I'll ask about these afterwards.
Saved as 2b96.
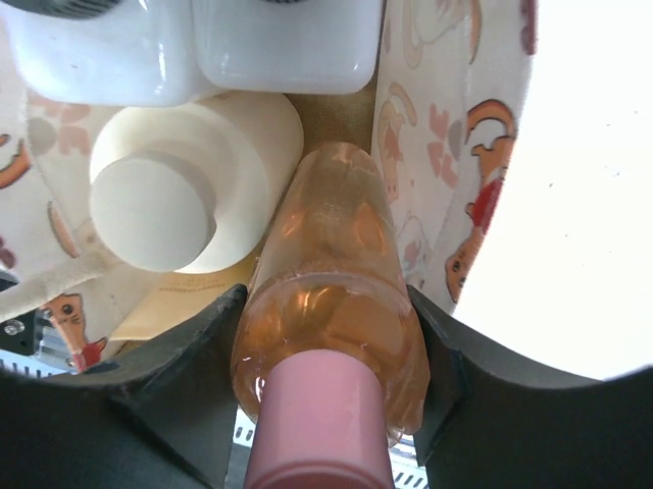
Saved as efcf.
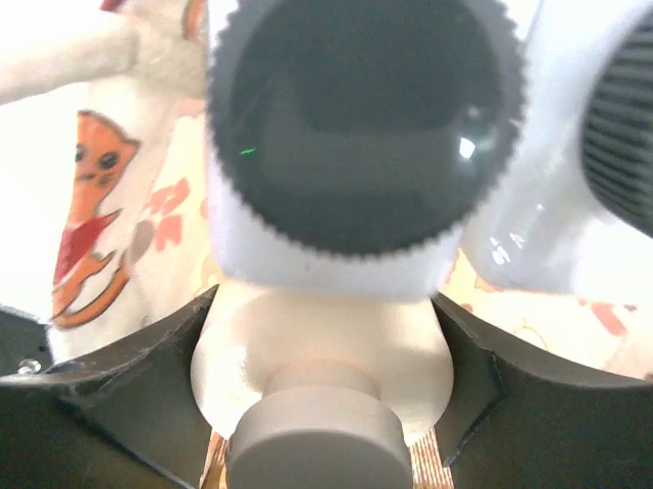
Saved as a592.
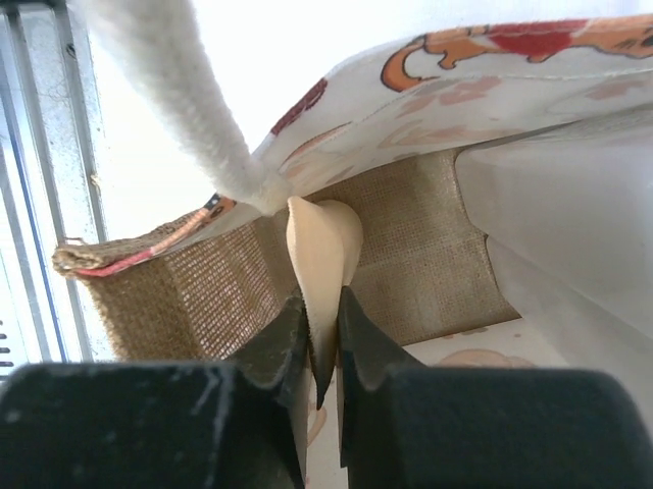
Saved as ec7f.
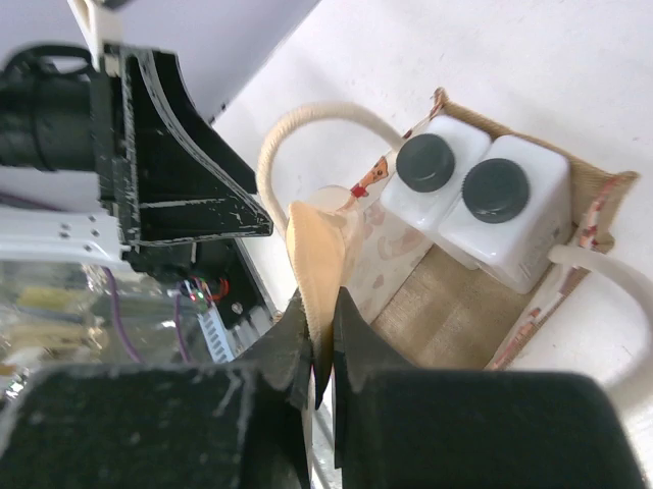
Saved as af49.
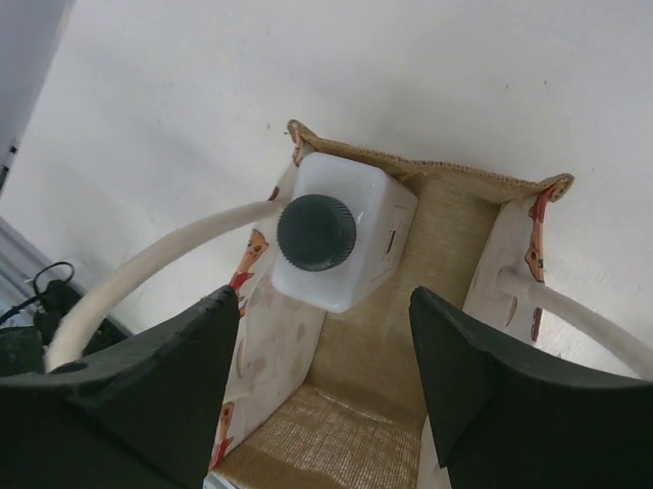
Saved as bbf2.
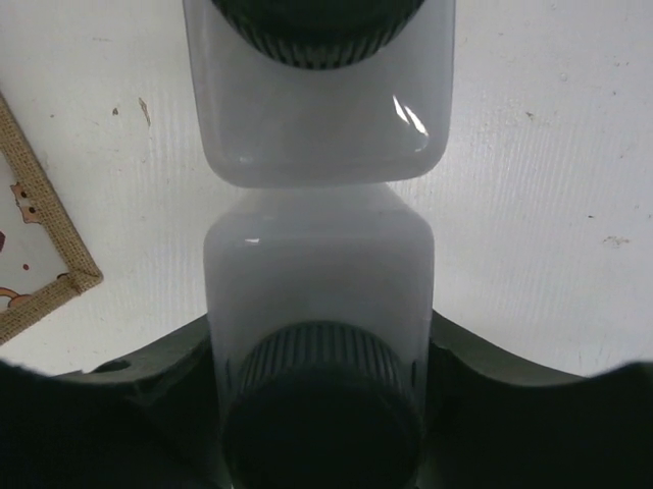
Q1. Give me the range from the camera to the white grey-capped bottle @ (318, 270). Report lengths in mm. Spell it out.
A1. Seventy-six millimetres

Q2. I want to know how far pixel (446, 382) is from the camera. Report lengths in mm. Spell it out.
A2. Eighty-three millimetres

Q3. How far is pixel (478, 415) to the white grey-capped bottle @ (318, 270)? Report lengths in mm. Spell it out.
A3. Thirty-seven millimetres

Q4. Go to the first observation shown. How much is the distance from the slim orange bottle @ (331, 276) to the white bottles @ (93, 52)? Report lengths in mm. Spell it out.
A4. Eighty-two millimetres

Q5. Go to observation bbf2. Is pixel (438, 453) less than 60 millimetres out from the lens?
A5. Nope

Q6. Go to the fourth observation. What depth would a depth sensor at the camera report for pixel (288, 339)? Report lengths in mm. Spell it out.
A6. Ninety-two millimetres

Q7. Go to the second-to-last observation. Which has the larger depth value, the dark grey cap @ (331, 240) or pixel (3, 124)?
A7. Pixel (3, 124)

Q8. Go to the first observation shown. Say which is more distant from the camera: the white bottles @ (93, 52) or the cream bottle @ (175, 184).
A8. The cream bottle

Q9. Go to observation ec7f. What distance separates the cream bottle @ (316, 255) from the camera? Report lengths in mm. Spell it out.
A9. One hundred seventeen millimetres

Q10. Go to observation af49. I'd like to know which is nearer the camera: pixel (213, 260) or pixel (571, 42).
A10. Pixel (571, 42)

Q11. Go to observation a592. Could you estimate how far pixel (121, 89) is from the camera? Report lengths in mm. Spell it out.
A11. Two hundred thirty-five millimetres

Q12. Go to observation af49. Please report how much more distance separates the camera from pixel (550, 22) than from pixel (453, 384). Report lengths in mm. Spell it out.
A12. Two hundred millimetres

